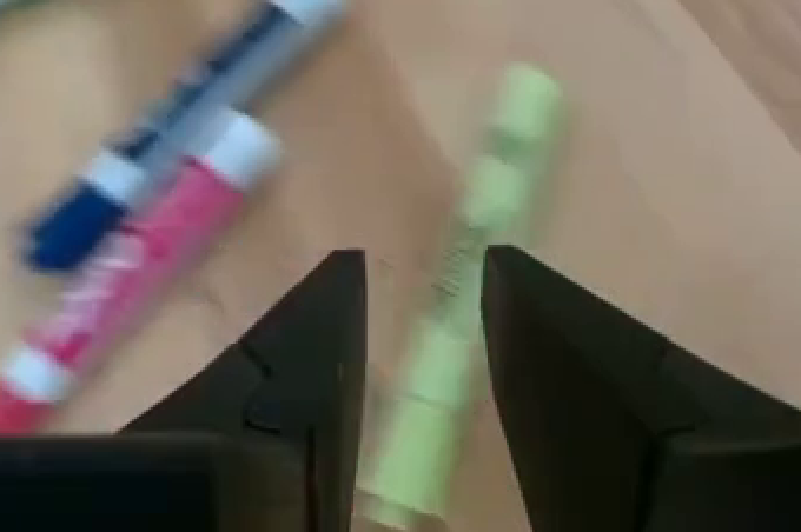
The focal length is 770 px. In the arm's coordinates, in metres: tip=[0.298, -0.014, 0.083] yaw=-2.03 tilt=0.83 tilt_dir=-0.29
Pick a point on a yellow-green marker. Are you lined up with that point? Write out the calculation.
Yellow-green marker: at (406, 483)
Where the gripper would land, going straight down: (467, 384)
Offset right in the picture: about -0.015 m
Offset up in the picture: about -0.021 m
Picture right, in the arm's axes = (cos(yaw), sin(yaw)) = (cos(-2.03), sin(-2.03)) = (-0.443, -0.896)
Picture up, in the arm's axes = (-sin(yaw), cos(yaw)) = (0.896, -0.443)
Move = offset right * picture right + offset up * picture up = -0.015 * (-0.443, -0.896) + (-0.021) * (0.896, -0.443) = (-0.012, 0.023) m
Target = tip + move = (0.298, -0.014) + (-0.012, 0.023) = (0.286, 0.009) m
Distance to move = sqrt((-0.012)^2 + 0.023^2) = 0.026 m
Lined up (within 0.02 m)? 0.026 >= 0.02, so no
